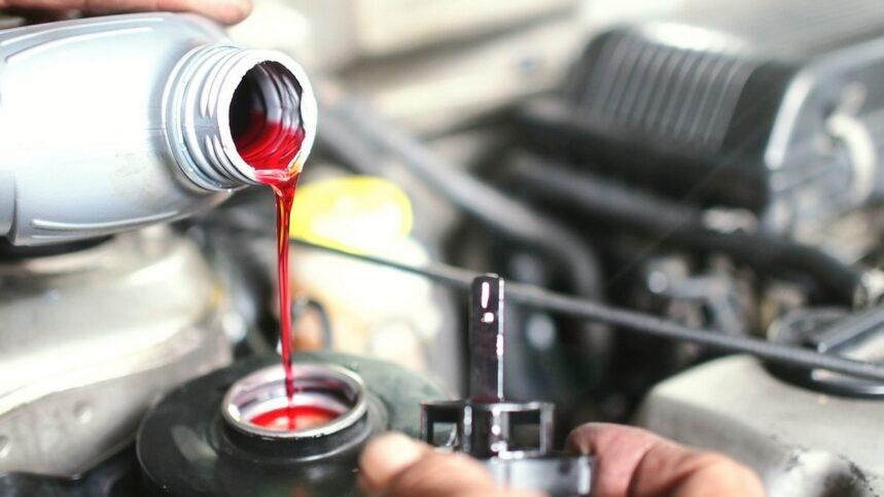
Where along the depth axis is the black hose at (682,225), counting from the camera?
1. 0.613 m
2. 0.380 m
1
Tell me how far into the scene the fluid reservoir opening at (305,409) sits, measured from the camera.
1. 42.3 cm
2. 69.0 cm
1
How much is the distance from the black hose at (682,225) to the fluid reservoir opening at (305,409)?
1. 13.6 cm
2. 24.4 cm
2
